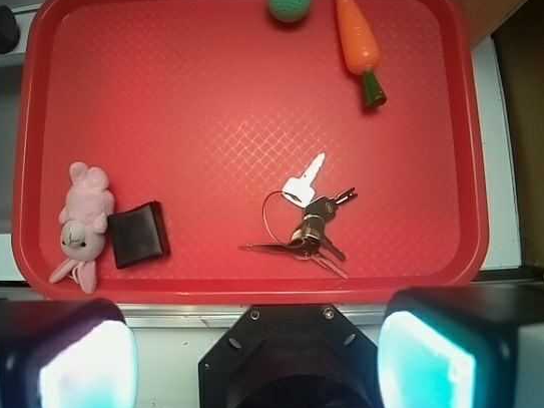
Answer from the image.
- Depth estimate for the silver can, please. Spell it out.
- Not visible.
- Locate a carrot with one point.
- column 358, row 40
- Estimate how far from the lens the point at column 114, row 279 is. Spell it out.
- Two hundred eighty-three millimetres.
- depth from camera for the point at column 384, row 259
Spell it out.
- Two hundred ninety-nine millimetres.
